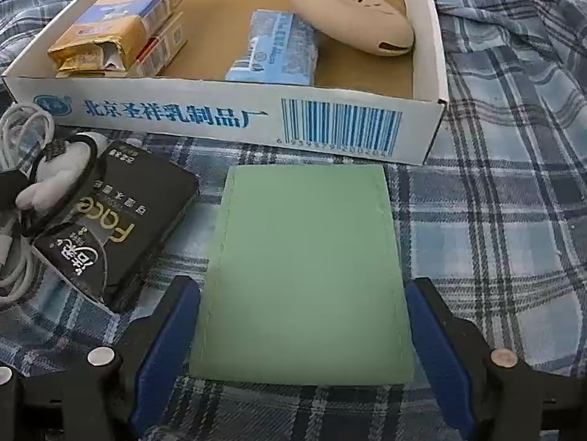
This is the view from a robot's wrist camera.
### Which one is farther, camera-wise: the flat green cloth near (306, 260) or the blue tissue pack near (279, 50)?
the blue tissue pack

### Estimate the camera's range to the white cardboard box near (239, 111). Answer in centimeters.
15.6 centimeters

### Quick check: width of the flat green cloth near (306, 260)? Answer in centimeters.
7.2 centimeters

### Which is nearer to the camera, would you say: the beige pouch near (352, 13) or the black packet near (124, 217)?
the black packet

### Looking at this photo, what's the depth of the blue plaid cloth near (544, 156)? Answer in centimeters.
16.6 centimeters

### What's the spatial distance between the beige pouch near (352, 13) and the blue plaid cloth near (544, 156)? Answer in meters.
0.127 meters

